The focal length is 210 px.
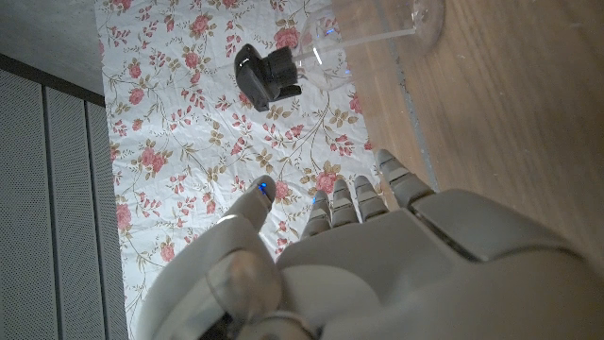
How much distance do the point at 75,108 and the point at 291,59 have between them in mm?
1784

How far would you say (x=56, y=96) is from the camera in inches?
48.17

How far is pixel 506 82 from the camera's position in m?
0.126

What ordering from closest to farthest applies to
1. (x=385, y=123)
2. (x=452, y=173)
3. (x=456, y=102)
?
(x=456, y=102) < (x=452, y=173) < (x=385, y=123)

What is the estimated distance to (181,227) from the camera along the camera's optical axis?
2.086 ft

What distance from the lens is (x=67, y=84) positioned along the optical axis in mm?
1294

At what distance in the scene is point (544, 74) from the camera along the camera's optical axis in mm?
105

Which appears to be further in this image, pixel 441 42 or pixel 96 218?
pixel 96 218

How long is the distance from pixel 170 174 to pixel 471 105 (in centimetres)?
72.8

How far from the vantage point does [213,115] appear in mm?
642

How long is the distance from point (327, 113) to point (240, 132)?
0.261 metres

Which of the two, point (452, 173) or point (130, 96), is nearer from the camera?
point (452, 173)

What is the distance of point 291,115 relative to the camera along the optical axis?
59.1 cm

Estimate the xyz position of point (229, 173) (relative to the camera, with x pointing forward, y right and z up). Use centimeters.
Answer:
(61.5, -19.7, 0.6)

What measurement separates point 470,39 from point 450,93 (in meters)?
0.043

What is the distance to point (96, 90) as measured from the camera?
1425 mm

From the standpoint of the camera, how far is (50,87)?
3.965 ft

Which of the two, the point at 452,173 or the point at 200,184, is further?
the point at 200,184

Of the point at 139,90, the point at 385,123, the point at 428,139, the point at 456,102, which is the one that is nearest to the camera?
the point at 456,102

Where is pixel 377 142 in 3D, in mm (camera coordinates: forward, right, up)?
(453, 172, 66)

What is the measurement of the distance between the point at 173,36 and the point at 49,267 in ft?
3.863

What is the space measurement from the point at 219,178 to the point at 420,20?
0.564m

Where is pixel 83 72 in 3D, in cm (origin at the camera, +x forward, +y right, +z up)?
(126.3, -128.4, 57.0)
